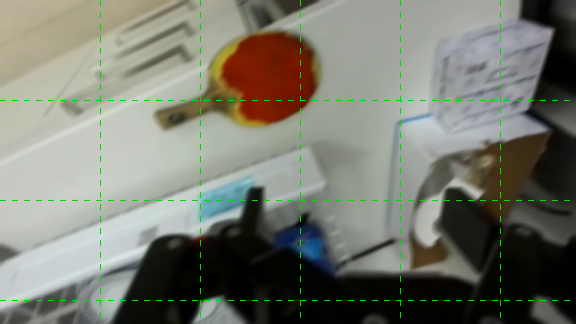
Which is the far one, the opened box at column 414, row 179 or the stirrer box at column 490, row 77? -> The opened box.
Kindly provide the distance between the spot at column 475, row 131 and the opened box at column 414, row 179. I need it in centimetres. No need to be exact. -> 12 centimetres.
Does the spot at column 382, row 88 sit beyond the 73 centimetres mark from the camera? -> Nope.
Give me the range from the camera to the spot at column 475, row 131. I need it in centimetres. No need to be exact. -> 54 centimetres.
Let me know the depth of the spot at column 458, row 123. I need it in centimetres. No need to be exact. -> 54 centimetres.
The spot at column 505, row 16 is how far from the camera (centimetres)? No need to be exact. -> 51 centimetres.
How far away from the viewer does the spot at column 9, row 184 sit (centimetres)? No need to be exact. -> 52 centimetres.
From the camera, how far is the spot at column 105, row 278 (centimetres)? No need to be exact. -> 55 centimetres.
